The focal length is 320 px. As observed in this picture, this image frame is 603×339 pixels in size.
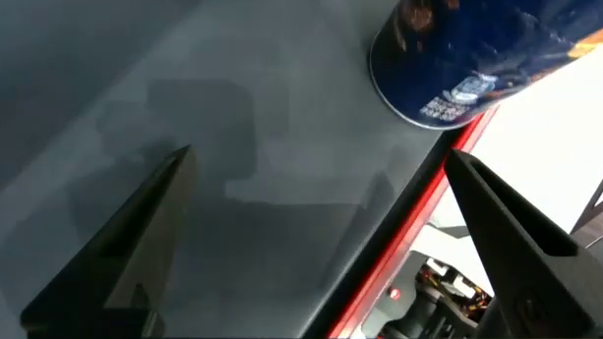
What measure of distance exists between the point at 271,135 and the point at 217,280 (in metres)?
0.072

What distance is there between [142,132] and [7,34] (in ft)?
0.277

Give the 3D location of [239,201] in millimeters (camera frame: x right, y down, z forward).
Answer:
(-29, 15, 150)

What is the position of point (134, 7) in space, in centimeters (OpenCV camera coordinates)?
(-8.7, -8.5, 16.8)

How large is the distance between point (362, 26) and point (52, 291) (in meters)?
0.173

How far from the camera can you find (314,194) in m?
0.154

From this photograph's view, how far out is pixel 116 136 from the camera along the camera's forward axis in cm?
15.2

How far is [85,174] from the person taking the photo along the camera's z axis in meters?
0.147

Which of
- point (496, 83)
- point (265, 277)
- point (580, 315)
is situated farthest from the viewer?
point (265, 277)

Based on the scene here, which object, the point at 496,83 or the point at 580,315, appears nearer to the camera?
the point at 580,315

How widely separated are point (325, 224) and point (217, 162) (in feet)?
0.192

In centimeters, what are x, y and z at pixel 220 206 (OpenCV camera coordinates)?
(-3.7, 1.7, 14.9)

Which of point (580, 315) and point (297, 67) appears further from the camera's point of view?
point (297, 67)

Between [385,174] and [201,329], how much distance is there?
10.9 centimetres

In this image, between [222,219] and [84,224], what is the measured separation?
0.061m

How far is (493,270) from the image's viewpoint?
0.095 meters

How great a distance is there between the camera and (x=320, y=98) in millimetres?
165

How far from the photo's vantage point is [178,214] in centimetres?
10.7

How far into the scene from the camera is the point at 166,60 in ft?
0.534

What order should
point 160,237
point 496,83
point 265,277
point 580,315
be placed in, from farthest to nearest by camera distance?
point 265,277, point 496,83, point 160,237, point 580,315

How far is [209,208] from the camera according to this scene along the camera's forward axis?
149 millimetres

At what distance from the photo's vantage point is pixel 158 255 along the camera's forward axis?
91 millimetres

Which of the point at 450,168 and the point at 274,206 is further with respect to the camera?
the point at 274,206
